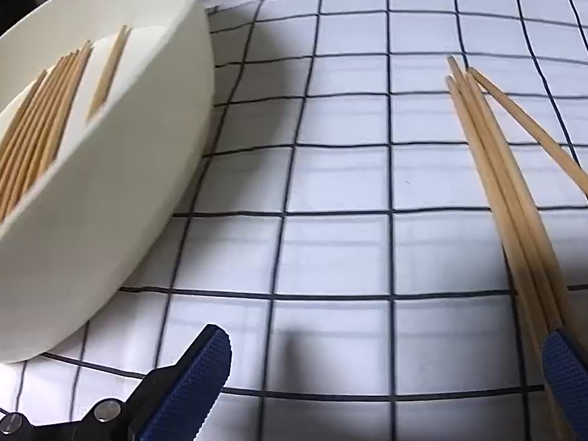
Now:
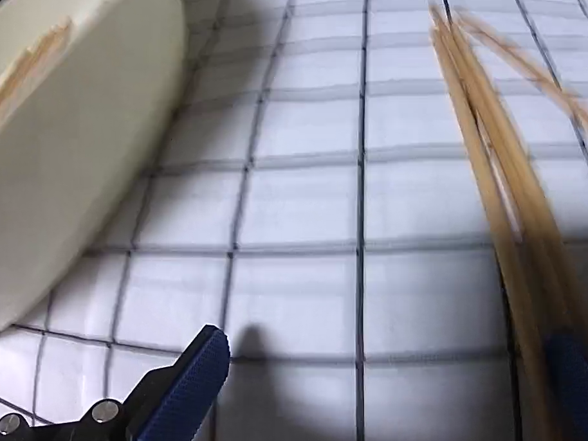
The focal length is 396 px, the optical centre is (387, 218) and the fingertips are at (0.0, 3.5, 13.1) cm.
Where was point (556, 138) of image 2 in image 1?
[567, 202]
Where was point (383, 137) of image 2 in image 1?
[410, 195]
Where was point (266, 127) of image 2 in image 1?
[298, 179]
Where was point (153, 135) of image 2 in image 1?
[189, 178]
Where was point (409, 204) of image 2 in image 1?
[436, 261]
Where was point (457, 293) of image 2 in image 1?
[479, 336]
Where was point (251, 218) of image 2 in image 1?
[288, 269]
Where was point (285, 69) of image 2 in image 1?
[314, 121]
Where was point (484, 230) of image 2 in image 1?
[503, 286]
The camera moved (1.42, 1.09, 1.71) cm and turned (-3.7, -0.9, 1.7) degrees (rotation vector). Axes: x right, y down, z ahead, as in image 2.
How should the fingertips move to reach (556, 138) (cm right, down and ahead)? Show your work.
Match in image 1: (567, 202)
Lens distortion: too large to triangulate
Depth by eye ~ 15.6 cm
Right of the camera ~ 7.2 cm
Down from the camera ~ -3.4 cm
Offset = (right, down, depth) - fingertips = (7.2, -3.4, 15.6) - (0.0, 3.5, 13.1) = (7.2, -6.9, 2.5) cm
Between the fingers? no
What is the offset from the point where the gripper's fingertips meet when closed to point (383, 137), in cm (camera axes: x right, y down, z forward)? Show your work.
Match in image 1: (410, 195)
Lens distortion: small
Without the rotation = (410, 195) rotated by (3.7, 0.9, -1.7) degrees = (415, 168)
Parallax in x = 415 - 383 = 32 px
Pixels from centre = 415 - 387 = 28 px
Depth = (focal length * move right - pixels from centre * move ahead) / parallax = (396 * 1.42 - 28 * 1.71) / 32 = (562.32 - 47.88) / 32 = 514.44 / 32 = 16.1 cm
Right of the camera = (x - centre x) * depth / focal length = (383 - 387) * 16.1 / 396 = -0.2 cm
Down from the camera = (y - centre y) * depth / focal length = (137 - 218) * 16.1 / 396 = -3.3 cm
Offset = (right, down, depth) - fingertips = (-0.2, -3.3, 16.1) - (0.0, 3.5, 13.1) = (-0.2, -6.8, 3.0) cm
Between the fingers? no
